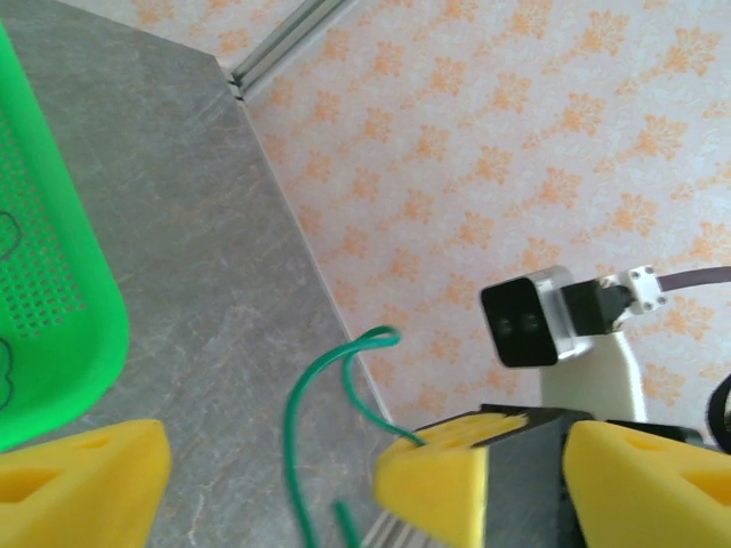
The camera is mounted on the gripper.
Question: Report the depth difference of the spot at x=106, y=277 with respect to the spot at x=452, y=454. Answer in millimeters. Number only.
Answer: 148

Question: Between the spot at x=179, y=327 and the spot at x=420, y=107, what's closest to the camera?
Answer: spot at x=179, y=327

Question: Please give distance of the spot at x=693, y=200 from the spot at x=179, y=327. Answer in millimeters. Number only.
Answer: 595

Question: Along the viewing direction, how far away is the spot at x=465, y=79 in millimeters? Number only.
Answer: 618

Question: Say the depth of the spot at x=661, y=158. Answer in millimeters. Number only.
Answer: 531

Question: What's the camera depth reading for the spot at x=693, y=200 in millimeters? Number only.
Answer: 524

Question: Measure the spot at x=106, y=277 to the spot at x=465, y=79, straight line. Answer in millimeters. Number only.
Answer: 526

